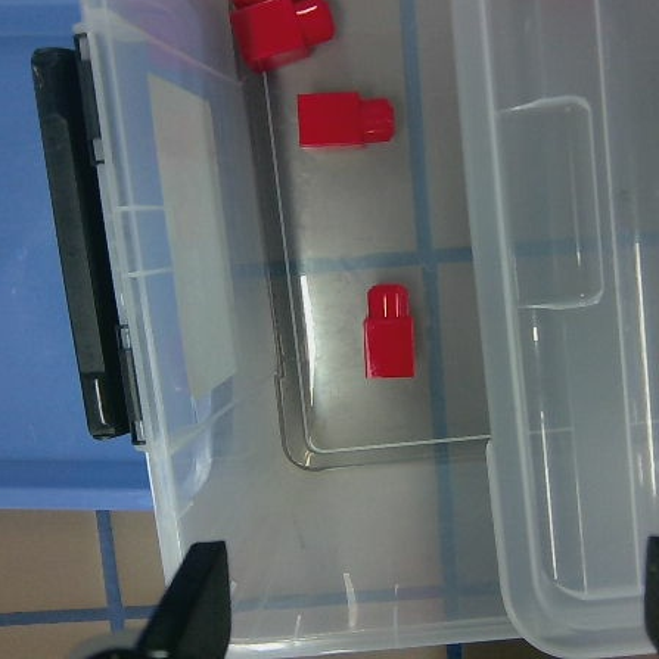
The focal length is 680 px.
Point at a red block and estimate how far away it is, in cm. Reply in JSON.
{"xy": [386, 328], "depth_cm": 42.3}
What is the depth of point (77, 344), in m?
0.317
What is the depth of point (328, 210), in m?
0.450
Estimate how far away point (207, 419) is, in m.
0.343
